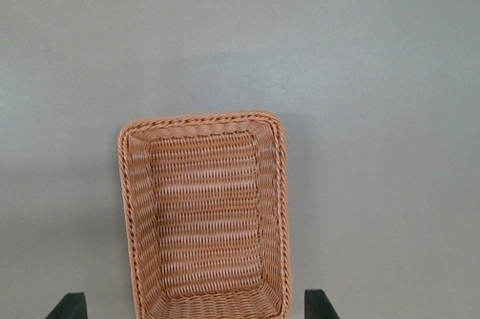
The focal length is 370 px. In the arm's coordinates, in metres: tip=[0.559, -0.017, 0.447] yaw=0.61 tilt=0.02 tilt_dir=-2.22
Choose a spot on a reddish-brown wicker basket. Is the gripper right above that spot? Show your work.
Reddish-brown wicker basket: pixel (204, 176)
Spot straight below the gripper: (216, 167)
Gap right in the picture ≈ -0.019 m
Gap up in the picture ≈ -0.015 m
Picture right, in the arm's axes = (cos(yaw), sin(yaw)) = (cos(0.61), sin(0.61)) = (0.820, 0.573)
Picture up, in the arm's axes = (-sin(yaw), cos(yaw)) = (-0.573, 0.820)
Move = gap right × picture right + gap up × picture up = -0.019 × (0.820, 0.573) + (-0.015) × (-0.573, 0.820) = (-0.007, -0.023) m
New position = tip + move = (0.559, -0.017) + (-0.007, -0.023) = (0.552, -0.040) m
Length of the move = √((-0.007)² + (-0.023)²) = 0.024 m
Lined up (within 0.02 m)? 0.024 ≥ 0.02, so no
